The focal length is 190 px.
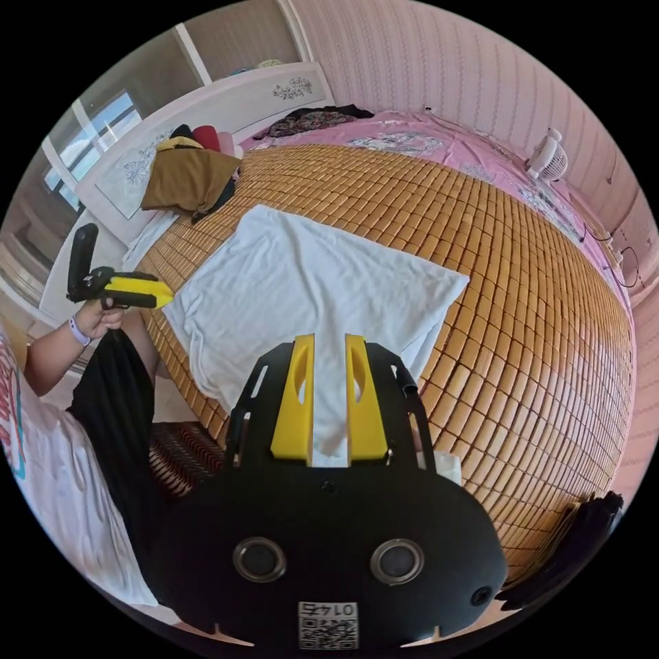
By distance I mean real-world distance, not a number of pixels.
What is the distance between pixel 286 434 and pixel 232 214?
0.549 m

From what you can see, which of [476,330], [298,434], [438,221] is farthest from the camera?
[438,221]

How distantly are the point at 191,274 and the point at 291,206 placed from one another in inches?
10.59

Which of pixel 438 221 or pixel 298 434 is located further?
pixel 438 221

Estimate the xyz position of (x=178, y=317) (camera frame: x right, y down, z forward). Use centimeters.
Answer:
(-30.0, -3.5, 31.1)

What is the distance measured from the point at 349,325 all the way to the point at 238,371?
16.6 centimetres

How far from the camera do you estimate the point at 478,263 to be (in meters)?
0.248

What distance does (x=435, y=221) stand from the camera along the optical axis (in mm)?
292

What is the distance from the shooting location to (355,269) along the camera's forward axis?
27.6 centimetres

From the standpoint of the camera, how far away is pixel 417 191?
0.329 metres

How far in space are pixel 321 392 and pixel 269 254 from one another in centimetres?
24.9

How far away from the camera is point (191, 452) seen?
321 millimetres

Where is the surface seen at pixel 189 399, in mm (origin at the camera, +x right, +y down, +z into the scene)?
(-234, 107, 260)

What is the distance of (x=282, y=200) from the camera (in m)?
0.387

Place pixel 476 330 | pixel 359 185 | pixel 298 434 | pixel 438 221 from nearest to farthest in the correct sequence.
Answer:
pixel 298 434, pixel 476 330, pixel 438 221, pixel 359 185

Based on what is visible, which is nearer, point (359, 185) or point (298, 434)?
point (298, 434)

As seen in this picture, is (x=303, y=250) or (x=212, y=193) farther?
(x=212, y=193)

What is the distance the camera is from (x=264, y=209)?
0.361 m

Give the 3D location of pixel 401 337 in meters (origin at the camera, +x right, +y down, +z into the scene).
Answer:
(0.089, 0.002, 0.228)

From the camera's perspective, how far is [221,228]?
0.388 m

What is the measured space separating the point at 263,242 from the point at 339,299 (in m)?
0.196

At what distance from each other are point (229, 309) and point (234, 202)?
1.266ft

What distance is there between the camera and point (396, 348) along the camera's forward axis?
0.737ft
